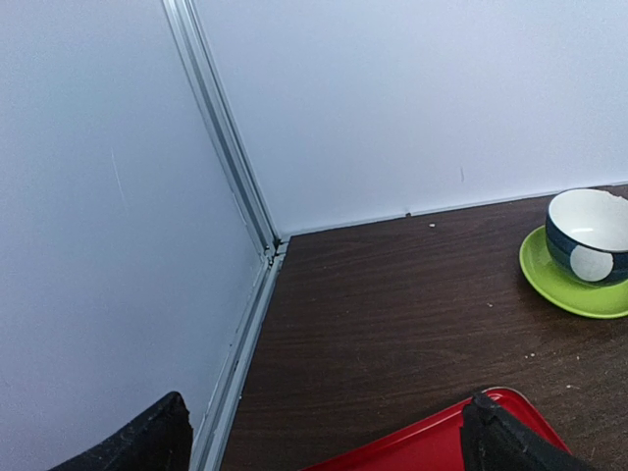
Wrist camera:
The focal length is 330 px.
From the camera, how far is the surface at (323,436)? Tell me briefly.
About 8.7 inches.
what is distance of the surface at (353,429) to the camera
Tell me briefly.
About 8.7 inches.
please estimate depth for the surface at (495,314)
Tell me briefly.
Close to 10.7 inches.
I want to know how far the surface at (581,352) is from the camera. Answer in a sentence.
It's about 8.1 inches away.
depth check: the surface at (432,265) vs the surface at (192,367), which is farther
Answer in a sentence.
It's the surface at (432,265).
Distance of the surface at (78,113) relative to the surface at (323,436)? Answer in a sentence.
The distance is about 12.6 inches.
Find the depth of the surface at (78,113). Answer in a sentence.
The depth is 7.9 inches.
